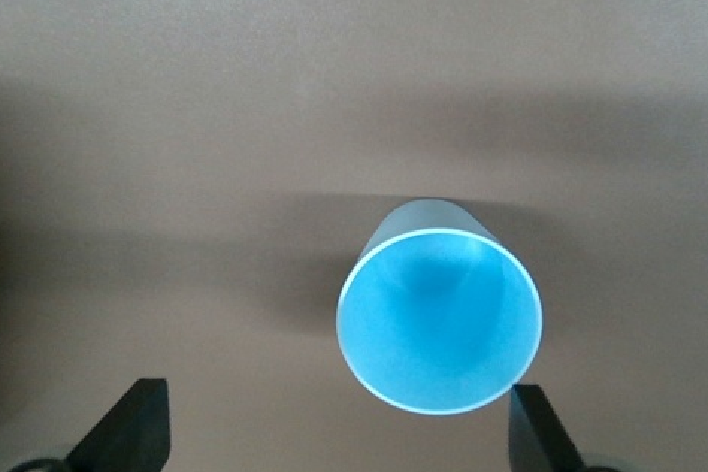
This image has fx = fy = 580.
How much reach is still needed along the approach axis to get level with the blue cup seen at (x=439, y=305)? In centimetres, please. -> 13.1
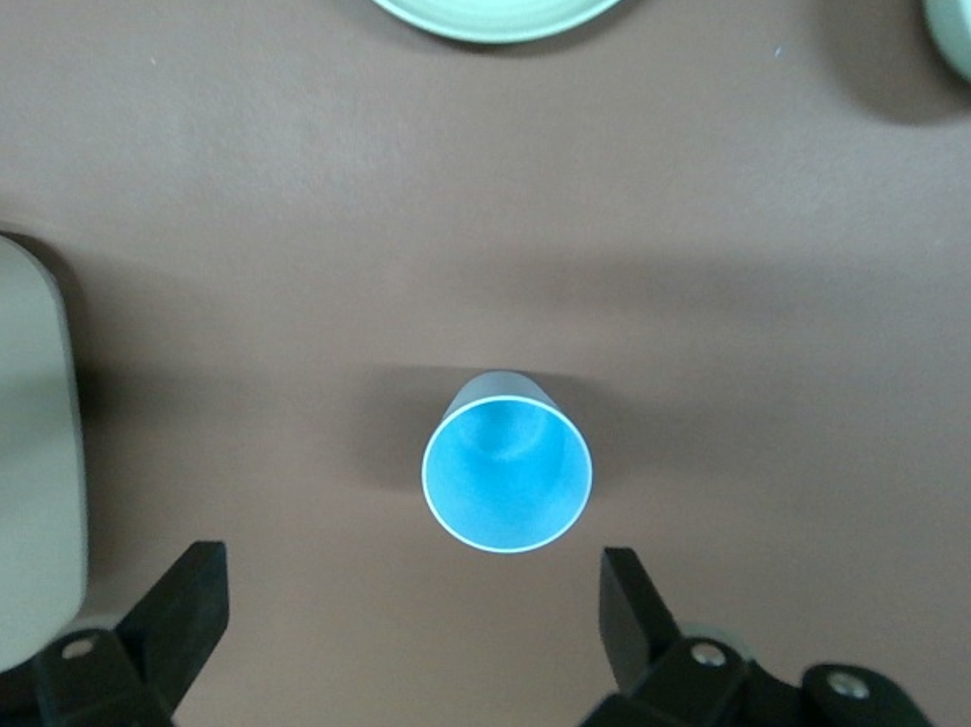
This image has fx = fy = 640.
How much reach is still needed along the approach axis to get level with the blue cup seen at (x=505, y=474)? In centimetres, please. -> 19.2
